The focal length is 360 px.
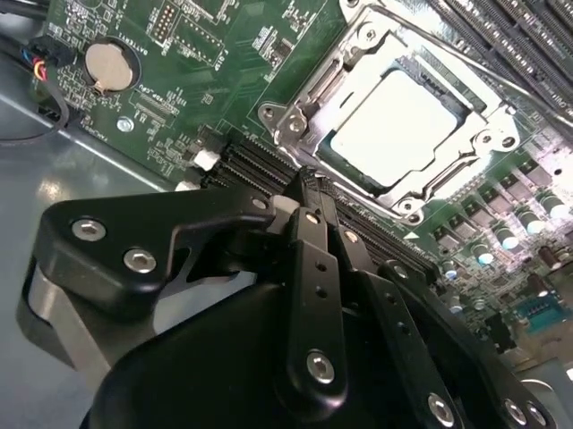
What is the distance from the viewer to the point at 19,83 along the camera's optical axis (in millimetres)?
167

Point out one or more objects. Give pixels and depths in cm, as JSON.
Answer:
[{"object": "cpu cover", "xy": [304, 94], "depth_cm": 14.9}]

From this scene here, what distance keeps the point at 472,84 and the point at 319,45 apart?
2.56 inches

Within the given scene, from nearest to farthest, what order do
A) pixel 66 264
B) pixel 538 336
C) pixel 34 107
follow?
pixel 66 264 → pixel 34 107 → pixel 538 336

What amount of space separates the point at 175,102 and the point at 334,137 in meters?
0.074

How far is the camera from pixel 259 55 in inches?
5.77

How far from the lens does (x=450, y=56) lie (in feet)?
0.457

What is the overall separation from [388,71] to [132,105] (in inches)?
4.50

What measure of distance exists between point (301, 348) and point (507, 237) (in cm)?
16.2

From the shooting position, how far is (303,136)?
159 millimetres

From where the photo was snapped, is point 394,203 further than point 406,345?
Yes

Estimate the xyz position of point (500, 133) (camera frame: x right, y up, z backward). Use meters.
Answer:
(0.094, 0.035, -0.153)

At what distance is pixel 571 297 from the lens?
188 mm

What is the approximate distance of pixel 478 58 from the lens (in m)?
0.139

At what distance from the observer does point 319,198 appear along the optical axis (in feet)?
0.458

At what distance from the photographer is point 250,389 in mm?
61

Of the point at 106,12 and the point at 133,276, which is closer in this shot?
the point at 133,276

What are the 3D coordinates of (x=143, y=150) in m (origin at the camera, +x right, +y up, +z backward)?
(-0.070, 0.031, -0.177)
